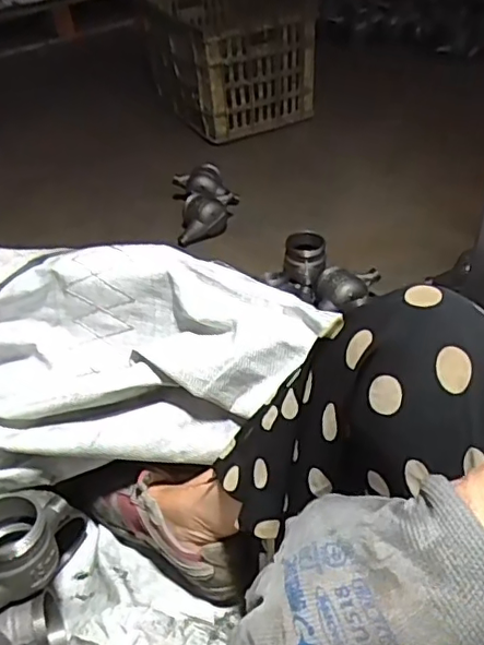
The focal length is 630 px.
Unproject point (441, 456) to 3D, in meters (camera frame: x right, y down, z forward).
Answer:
(0.123, 0.083, 0.380)

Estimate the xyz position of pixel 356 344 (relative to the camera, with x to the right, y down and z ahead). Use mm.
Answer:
(77, 15, 422)

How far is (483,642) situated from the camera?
20.9 cm

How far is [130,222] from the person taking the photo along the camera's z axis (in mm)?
1538

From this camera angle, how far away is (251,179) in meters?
1.51

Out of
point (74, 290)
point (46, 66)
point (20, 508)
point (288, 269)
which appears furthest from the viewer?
point (46, 66)

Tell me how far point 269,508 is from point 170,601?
0.24 m

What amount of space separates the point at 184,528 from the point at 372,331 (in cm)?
34.2

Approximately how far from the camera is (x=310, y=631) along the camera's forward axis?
209 mm

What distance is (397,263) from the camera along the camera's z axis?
4.198 ft

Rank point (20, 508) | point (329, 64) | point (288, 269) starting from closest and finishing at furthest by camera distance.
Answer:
point (20, 508) → point (288, 269) → point (329, 64)

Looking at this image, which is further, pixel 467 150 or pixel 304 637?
pixel 467 150

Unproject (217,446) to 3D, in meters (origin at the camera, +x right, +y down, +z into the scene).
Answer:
(-0.025, 0.130, 0.644)

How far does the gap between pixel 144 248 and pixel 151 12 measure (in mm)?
1120

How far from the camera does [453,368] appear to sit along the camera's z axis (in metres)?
0.38

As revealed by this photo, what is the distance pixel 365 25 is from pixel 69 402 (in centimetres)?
154.4

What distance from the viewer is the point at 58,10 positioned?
2.16 metres

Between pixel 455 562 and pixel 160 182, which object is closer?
pixel 455 562

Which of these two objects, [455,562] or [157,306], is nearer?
[455,562]

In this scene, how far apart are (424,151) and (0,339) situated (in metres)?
1.42

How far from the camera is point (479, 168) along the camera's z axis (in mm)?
1807

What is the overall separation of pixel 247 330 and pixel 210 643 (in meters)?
0.34

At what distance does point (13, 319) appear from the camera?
73.8cm
